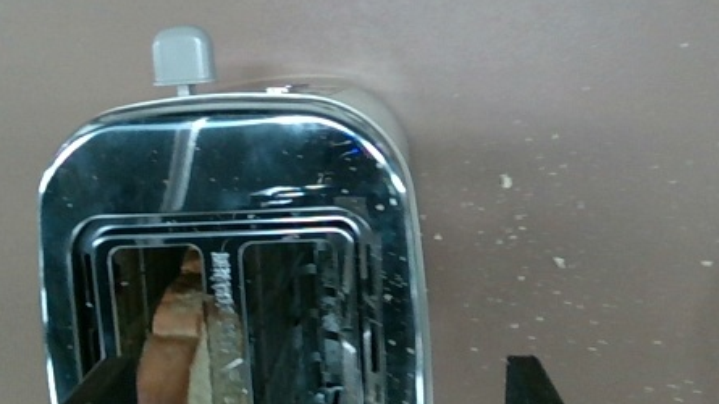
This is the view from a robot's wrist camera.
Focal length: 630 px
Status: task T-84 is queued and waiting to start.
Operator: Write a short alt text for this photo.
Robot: Toaster and crumbs seen from above
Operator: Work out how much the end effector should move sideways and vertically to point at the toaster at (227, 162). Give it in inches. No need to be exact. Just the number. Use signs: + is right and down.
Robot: (-2, -2)
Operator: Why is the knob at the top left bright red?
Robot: The knob at the top left is grey, not bright red.
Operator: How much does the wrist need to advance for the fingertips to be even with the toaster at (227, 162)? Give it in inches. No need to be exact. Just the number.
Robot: 3
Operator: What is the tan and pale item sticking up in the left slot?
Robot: It looks like a piece of bread.
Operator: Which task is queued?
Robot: The queued task is T-84.
